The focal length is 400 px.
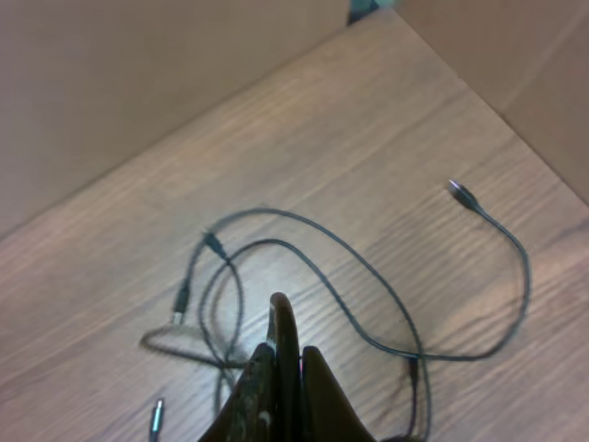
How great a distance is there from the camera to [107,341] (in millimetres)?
437

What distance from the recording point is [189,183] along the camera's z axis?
0.487 m

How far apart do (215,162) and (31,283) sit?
0.836 ft

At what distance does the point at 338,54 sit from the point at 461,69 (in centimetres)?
16.1

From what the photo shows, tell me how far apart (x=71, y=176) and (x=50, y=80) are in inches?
5.56

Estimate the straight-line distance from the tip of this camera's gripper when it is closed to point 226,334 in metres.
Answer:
0.357

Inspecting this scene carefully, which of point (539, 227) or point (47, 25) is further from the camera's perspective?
point (539, 227)

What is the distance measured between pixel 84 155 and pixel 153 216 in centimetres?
10.2

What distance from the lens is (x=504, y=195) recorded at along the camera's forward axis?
0.461 metres

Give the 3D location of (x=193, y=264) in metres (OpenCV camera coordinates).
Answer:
(-0.116, 0.050, 0.457)

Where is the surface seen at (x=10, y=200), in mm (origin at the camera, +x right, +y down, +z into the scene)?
(-315, -22, 440)

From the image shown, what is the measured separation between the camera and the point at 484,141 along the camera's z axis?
48.2 cm

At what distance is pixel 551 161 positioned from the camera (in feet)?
1.521

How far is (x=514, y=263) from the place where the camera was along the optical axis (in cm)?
43.7

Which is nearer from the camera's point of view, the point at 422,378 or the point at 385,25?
the point at 422,378

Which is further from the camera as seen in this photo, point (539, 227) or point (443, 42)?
point (443, 42)

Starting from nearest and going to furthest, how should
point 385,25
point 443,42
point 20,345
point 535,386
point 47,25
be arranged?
point 47,25 → point 535,386 → point 20,345 → point 443,42 → point 385,25

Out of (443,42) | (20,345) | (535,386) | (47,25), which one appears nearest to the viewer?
(47,25)

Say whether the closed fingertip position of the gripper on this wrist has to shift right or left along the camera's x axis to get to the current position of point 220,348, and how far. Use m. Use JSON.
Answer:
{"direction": "left", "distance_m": 0.080}

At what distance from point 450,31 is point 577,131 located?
0.191 metres

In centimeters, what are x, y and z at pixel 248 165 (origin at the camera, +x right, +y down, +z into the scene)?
(-5.7, -6.9, 49.0)

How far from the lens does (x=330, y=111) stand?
506 mm

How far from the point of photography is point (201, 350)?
16.89 inches

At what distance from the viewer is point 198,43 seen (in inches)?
16.46

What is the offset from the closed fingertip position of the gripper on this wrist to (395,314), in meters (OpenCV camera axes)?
(0.109, 0.067, 0.334)

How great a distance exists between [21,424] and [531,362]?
53.6 centimetres

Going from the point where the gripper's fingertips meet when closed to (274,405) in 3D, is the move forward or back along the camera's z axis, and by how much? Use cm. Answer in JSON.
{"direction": "back", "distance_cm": 2.7}
